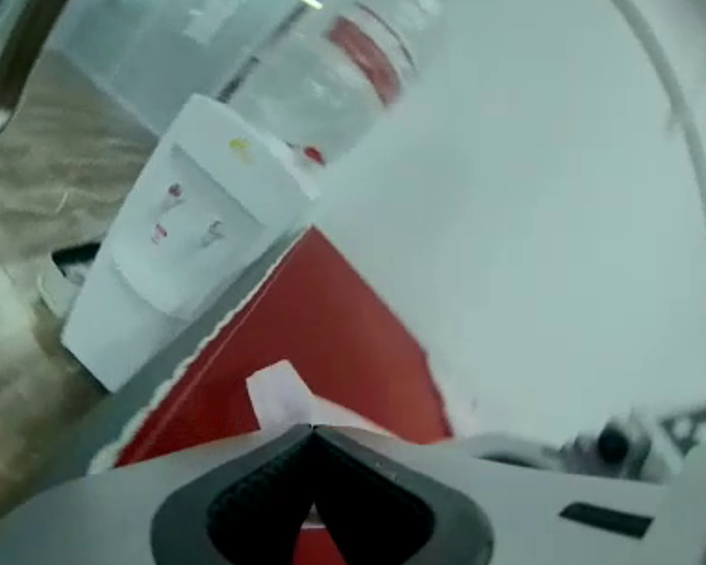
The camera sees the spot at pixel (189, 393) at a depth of 13 cm.
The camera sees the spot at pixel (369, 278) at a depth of 81 cm.
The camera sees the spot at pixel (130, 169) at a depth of 151 cm.
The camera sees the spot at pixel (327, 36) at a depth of 40 cm.
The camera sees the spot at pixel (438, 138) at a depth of 71 cm.
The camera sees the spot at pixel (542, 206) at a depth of 78 cm.
